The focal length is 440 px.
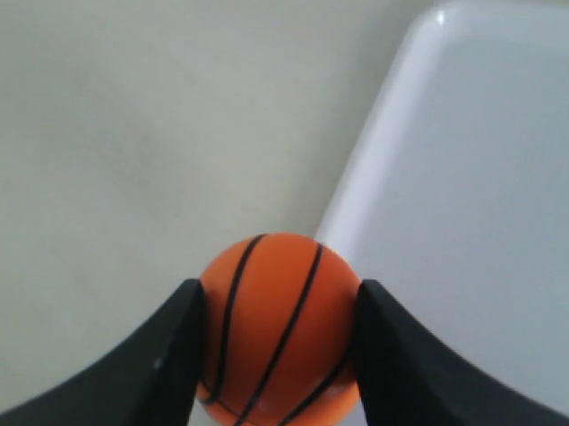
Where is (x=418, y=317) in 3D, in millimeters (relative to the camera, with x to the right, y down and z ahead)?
(59, 45, 196)

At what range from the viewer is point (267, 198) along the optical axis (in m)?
0.239

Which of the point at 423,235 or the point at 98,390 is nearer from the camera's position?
the point at 98,390

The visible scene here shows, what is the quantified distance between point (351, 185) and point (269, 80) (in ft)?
0.293

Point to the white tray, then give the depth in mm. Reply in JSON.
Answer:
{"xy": [471, 176], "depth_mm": 208}

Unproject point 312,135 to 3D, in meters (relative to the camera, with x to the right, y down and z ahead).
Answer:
(0.015, -0.043, 0.243)

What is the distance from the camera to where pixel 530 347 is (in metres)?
0.180

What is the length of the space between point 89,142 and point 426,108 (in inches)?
8.48

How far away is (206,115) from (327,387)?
0.744 feet

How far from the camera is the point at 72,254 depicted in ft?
0.873

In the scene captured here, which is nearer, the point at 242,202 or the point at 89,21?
the point at 242,202

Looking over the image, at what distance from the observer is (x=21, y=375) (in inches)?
9.70

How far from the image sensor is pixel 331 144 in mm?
237

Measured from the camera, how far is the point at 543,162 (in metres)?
0.200

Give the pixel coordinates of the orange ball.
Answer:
[279, 328]

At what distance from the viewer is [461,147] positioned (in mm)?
214

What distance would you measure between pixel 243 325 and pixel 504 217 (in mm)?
151

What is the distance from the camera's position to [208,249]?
0.239 meters

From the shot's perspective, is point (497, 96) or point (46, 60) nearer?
point (497, 96)
